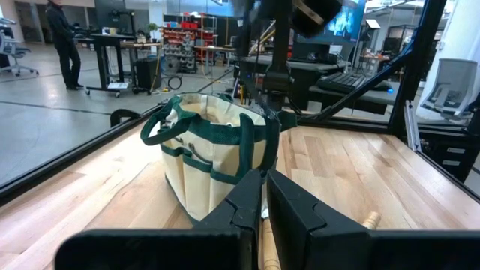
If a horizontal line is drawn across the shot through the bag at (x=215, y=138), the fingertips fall below it.
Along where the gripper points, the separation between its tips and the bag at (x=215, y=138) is 4 inches.
